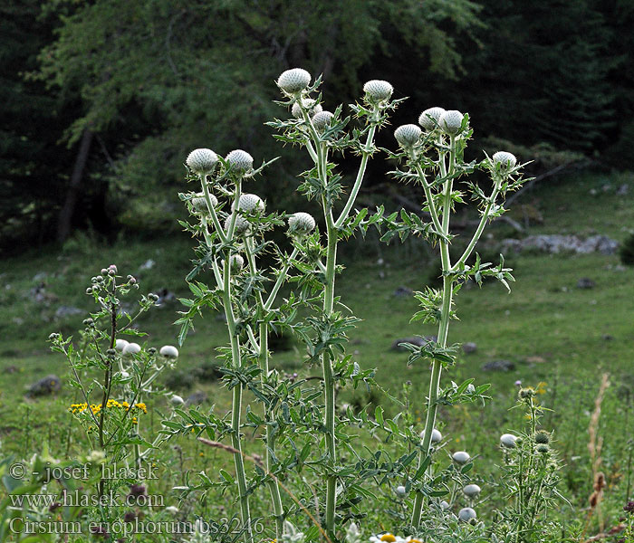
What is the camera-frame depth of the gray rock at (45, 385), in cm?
758.0
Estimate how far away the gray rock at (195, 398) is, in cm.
678.1
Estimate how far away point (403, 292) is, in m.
11.141
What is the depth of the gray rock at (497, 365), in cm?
771.9
